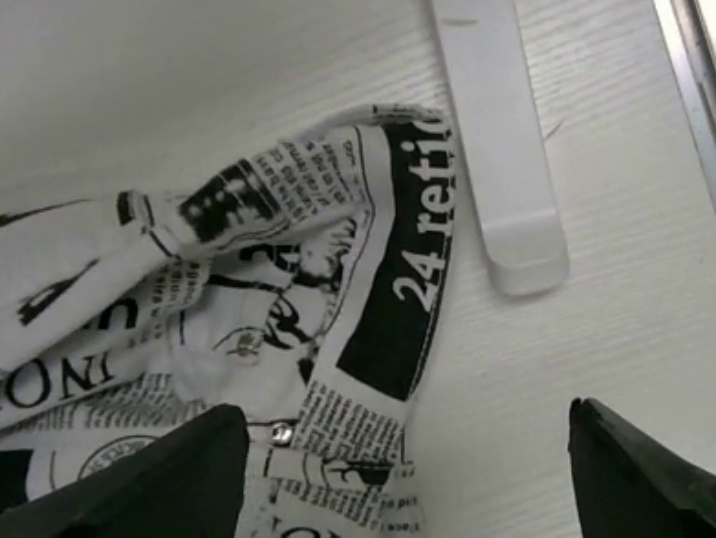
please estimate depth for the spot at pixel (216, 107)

It's about 29.3 centimetres away.

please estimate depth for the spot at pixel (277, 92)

It's about 29.0 centimetres away.

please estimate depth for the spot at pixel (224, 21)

It's about 29.2 centimetres away.

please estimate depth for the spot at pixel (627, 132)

It's about 27.6 centimetres away.

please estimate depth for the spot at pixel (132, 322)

It's about 27.2 centimetres away.

